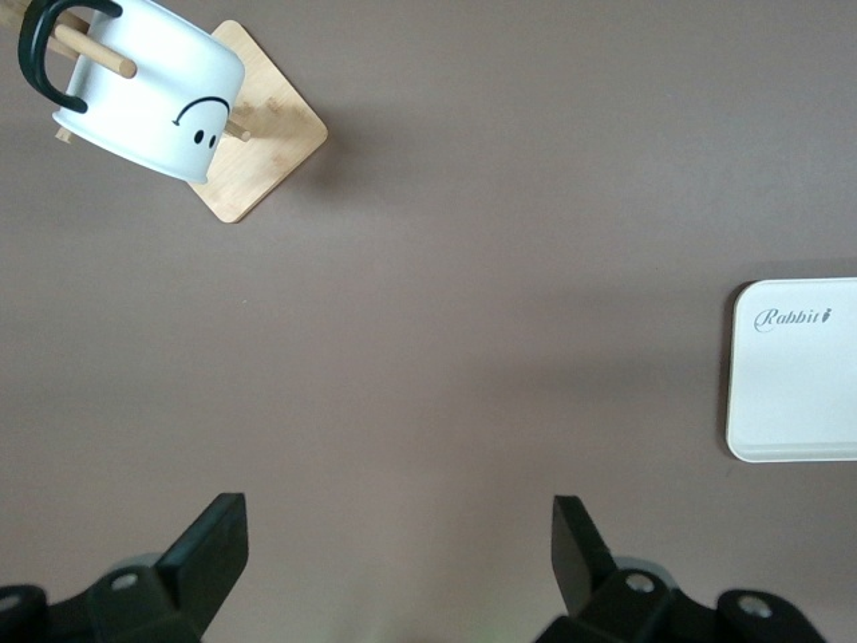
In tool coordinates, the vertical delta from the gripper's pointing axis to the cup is 17.4 cm up.
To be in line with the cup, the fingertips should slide 15.4 cm to the left.
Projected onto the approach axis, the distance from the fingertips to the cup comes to 16.4 cm.
